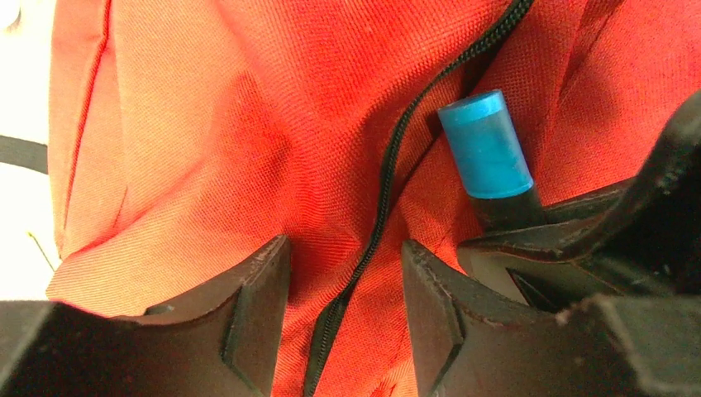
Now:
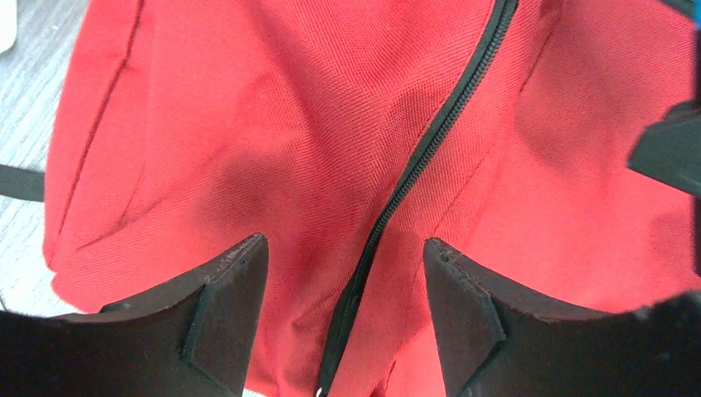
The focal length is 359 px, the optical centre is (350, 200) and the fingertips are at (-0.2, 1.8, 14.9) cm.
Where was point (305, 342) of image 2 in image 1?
[286, 353]
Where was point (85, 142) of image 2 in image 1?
[76, 135]
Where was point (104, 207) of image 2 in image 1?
[99, 205]
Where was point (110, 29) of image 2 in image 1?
[83, 8]
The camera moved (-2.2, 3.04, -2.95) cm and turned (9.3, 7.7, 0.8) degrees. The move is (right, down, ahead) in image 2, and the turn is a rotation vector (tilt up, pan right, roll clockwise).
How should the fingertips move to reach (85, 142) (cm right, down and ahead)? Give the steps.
Match in image 1: (76, 135)
Lens distortion: small
Without the rotation = (76, 135) rotated by (-9.3, -7.7, -0.8) degrees = (-5, 194)
Shift in x = -5 - 85 = -90 px
Pixels from centre = -5 - 350 = -355 px
Depth = (focal length * move right - pixels from centre * move ahead) / shift = (359 * (-2.2) - (-355) * (-2.95)) / (-90) = (-789.8 - 1047.25) / (-90) = -1837.05 / (-90) = 20.4 cm
Right of the camera: about -15.3 cm
Down from the camera: about -3.4 cm
Offset = (right, down, depth) - fingertips = (-15.3, -3.4, 20.4) - (-0.2, 1.8, 14.9) = (-15.1, -5.2, 5.5) cm
Would closing now pinch that exact spot? no
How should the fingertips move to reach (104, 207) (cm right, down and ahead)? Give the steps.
Match in image 1: (99, 205)
Lens distortion: small
Without the rotation = (99, 205) rotated by (-9.3, -7.7, -0.8) degrees = (14, 272)
Shift in x = 14 - 104 = -90 px
Pixels from centre = 14 - 350 = -336 px
Depth = (focal length * move right - pixels from centre * move ahead) / shift = (359 * (-2.2) - (-336) * (-2.95)) / (-90) = (-789.8 - 991.2) / (-90) = -1781 / (-90) = 19.8 cm
Right of the camera: about -13.7 cm
Down from the camera: about 0.3 cm
Offset = (right, down, depth) - fingertips = (-13.7, 0.3, 19.8) - (-0.2, 1.8, 14.9) = (-13.5, -1.5, 4.9) cm
Would closing now pinch that exact spot? no
